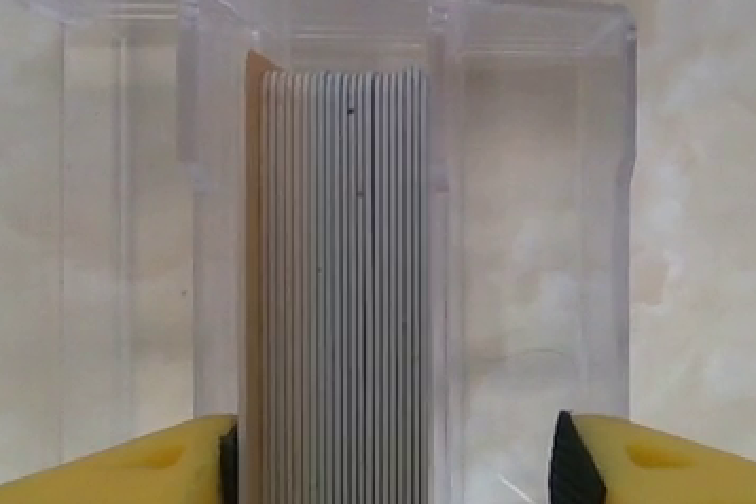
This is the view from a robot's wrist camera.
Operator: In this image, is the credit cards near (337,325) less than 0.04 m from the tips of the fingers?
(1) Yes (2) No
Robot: 1
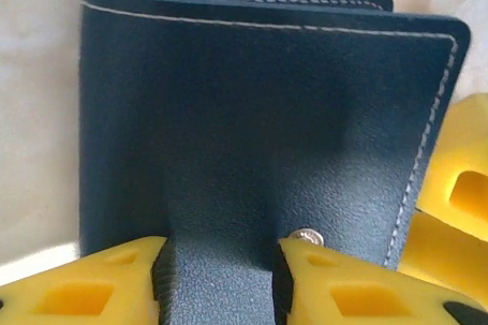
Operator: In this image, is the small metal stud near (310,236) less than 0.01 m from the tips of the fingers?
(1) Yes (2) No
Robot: 2
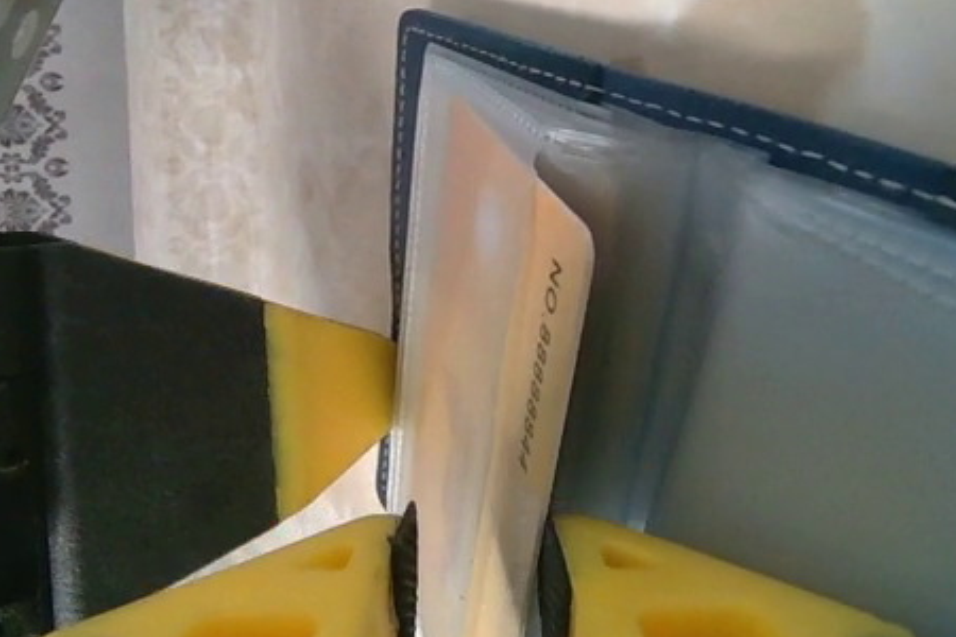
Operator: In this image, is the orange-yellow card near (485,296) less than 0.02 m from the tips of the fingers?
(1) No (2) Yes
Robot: 1
